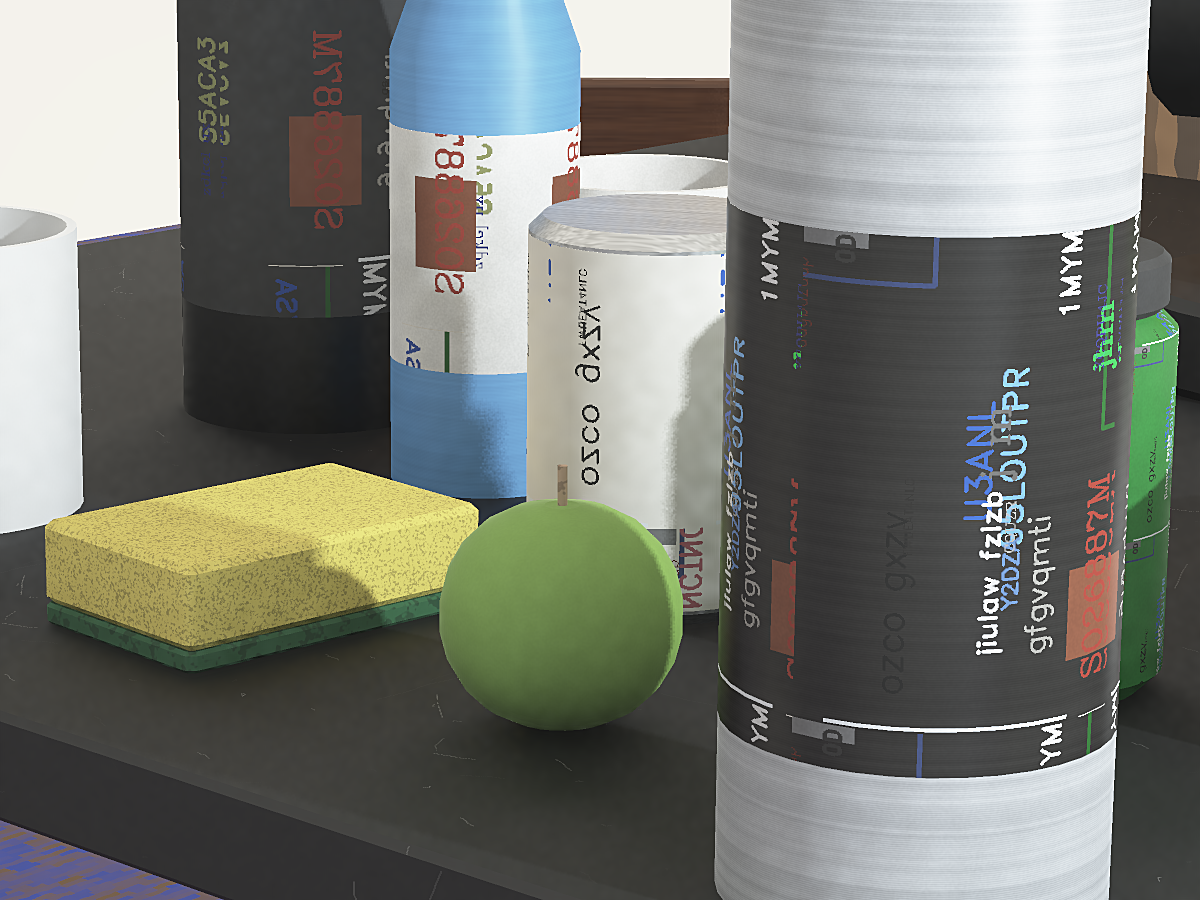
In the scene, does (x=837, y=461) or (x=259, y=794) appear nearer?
(x=837, y=461)

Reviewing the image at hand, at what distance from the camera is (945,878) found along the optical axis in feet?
2.52

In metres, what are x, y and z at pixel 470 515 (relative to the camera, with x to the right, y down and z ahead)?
(-0.036, 0.018, 1.019)

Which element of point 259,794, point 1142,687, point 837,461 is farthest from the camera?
point 1142,687

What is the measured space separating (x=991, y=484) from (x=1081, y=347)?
0.112 feet

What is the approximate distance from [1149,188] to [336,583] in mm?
824

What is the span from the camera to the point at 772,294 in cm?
75.6

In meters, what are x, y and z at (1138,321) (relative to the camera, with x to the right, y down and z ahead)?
(0.136, -0.033, 0.922)

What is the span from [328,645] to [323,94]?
10.68 inches

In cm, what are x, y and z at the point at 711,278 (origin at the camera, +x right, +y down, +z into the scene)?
(3.0, -4.6, 98.5)

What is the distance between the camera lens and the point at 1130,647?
0.94m

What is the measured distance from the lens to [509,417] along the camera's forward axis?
113.9cm

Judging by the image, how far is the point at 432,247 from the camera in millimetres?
1129

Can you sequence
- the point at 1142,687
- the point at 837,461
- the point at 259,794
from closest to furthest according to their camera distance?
1. the point at 837,461
2. the point at 259,794
3. the point at 1142,687

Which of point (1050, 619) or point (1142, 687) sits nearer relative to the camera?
point (1050, 619)

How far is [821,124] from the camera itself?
0.74m

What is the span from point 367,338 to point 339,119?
0.247ft

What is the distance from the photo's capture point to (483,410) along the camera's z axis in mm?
1138

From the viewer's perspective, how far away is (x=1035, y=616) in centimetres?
75.9

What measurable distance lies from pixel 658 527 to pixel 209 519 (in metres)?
0.12

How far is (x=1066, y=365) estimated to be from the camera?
75.0 centimetres

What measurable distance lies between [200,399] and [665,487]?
291 millimetres

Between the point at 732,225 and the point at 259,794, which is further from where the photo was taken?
the point at 259,794
